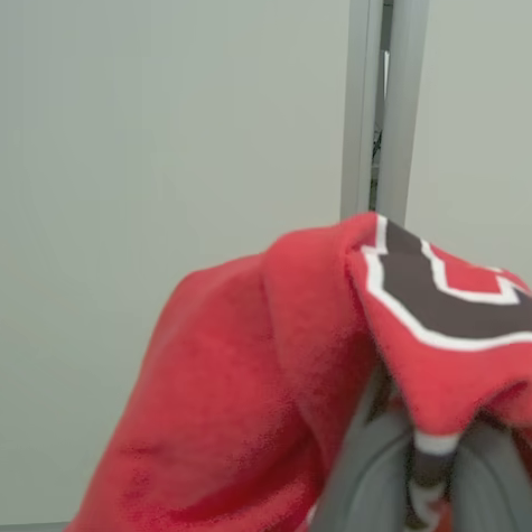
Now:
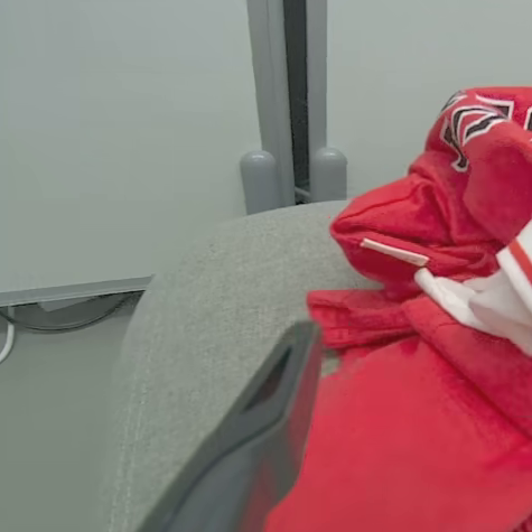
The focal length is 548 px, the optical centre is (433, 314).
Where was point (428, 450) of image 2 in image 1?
out of view
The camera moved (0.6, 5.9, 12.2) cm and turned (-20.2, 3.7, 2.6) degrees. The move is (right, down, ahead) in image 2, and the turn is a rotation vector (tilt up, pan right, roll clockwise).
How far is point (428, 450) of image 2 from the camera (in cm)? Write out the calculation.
Match in image 1: out of view, so can't triangulate
Depth ≈ 15.4 cm
